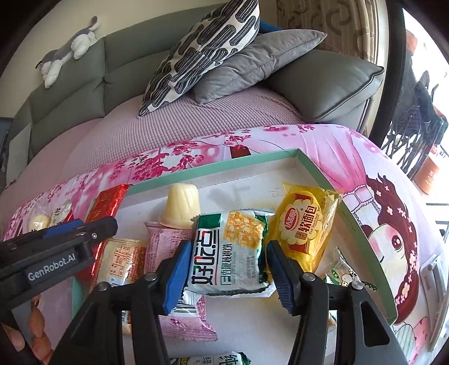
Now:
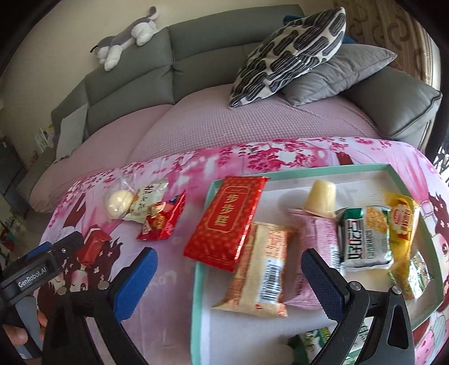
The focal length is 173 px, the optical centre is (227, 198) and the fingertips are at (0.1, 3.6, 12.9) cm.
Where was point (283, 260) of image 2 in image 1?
[130, 279]
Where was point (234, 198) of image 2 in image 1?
[98, 213]
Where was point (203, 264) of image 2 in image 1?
[80, 281]
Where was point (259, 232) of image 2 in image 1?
[107, 249]
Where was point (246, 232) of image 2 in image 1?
[99, 249]
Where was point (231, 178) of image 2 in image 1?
[102, 193]
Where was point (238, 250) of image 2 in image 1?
[93, 268]
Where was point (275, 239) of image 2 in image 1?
[121, 256]
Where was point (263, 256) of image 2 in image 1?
[107, 275]
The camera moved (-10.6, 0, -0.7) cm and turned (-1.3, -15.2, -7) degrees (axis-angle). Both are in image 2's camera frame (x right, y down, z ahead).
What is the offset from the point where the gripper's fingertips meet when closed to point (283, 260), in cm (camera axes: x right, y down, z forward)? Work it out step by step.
Match in image 1: (130, 279)
Lens distortion: too large to triangulate
Estimated depth ≈ 14.3 cm
Right of the camera ≈ 5.0 cm
Down from the camera ≈ 5.6 cm
Offset = (right, down, depth) - fingertips = (5.0, 5.6, 14.3) - (0.1, 3.6, 12.9) = (4.9, 2.0, 1.4) cm
Is that point where the fingertips would close? no
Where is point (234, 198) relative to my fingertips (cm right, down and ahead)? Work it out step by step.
Match in image 1: (98, 213)
Lens distortion: too large to triangulate
Estimated depth ≈ 18.7 cm
Right of the camera = (x - centre x) · depth / focal length = (234 - 227) · 18.7 / 173 = 0.8 cm
Down from the camera = (y - centre y) · depth / focal length = (198 - 198) · 18.7 / 173 = 0.0 cm
Offset = (right, down, depth) - fingertips = (0.8, 0.0, 18.7) - (0.1, 3.6, 12.9) = (0.7, -3.6, 5.8) cm
Is that point where the fingertips would close? no
